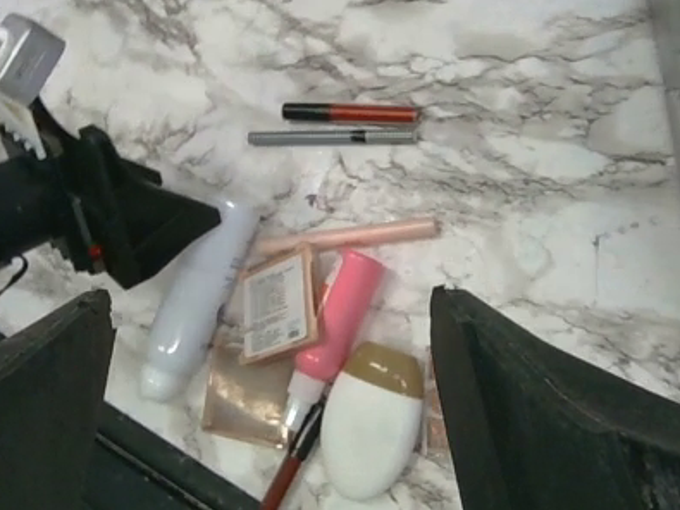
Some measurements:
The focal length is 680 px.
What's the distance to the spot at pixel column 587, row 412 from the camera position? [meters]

That's 0.082 m.

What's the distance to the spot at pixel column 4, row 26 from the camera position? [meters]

That's 0.340 m.

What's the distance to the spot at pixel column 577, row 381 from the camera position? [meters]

That's 0.094 m.

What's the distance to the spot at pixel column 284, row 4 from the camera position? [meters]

That's 0.526 m.

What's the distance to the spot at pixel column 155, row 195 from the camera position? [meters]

That's 0.407 m.

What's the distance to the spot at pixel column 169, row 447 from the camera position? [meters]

That's 0.507 m.

